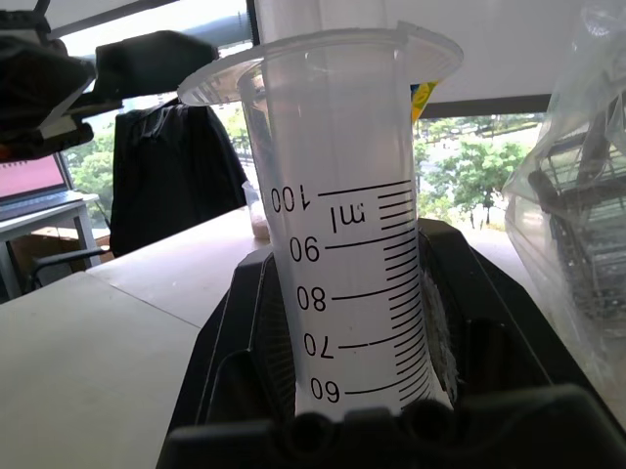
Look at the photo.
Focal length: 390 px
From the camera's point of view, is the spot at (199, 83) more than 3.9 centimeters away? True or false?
True
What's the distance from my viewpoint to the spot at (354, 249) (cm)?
Its depth is about 7.6 centimeters.
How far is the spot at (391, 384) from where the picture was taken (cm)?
It's 8.4 centimeters away.
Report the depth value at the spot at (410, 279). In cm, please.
That's 8.2 centimeters.
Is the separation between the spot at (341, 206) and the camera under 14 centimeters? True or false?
True
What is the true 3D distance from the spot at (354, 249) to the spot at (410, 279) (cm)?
Around 1.5 centimeters.
